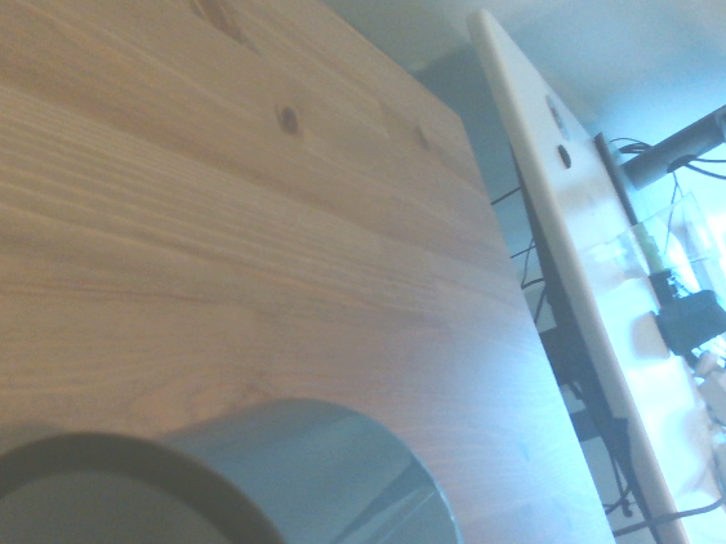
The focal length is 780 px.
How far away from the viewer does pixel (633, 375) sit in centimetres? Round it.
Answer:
76
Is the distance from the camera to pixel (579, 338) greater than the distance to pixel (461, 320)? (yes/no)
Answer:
Yes.
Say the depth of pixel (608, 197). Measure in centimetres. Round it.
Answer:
115
